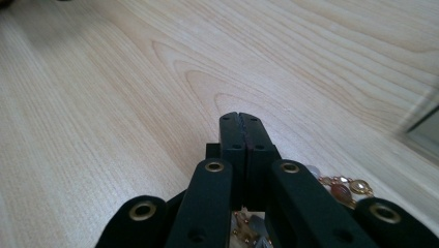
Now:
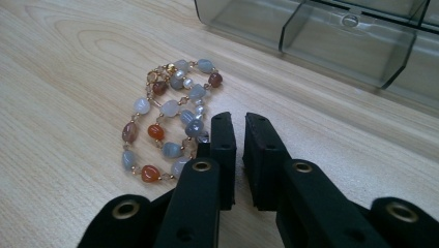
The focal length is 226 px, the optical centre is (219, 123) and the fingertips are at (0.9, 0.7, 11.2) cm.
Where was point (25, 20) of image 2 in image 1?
[151, 60]
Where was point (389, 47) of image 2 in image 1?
out of view
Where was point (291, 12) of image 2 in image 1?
out of view
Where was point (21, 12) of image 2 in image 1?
[147, 48]
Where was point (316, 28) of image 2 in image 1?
out of view
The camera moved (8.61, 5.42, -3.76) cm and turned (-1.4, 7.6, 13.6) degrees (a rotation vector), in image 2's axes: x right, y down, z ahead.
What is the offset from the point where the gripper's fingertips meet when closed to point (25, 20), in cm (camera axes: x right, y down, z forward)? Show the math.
In image 1: (151, 60)
Lens distortion: small
Corrected for the turn = (151, 60) rotated by (1.4, -7.6, -13.6) degrees = (102, 73)
Disparity in x = 102 − 25 = 77 px
Pixels from centre = 102 − 219 = -117 px
Depth = (focal length × move right − pixels from centre × move ahead) ÷ disparity = (226 × 8.61 − (-117) × (-3.76)) ÷ 77 = (1945.86 − 439.92) ÷ 77 = 1505.94 ÷ 77 = 19.6 cm
Right of the camera ≈ -17.0 cm
Down from the camera ≈ -9.1 cm
Offset = (right, down, depth) − fingertips = (-17.0, -9.1, 19.6) − (0.9, 0.7, 11.2) = (-17.9, -9.8, 8.4) cm
Between the fingers? no
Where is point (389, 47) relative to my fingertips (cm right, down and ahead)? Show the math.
In image 1: out of view, so can't triangulate
Depth by eye ≈ 14.1 cm
Right of the camera ≈ 10.8 cm
Down from the camera ≈ -4.9 cm
Offset = (right, down, depth) − fingertips = (10.8, -4.9, 14.1) − (0.9, 0.7, 11.2) = (9.9, -5.6, 2.9) cm
Between the fingers? no
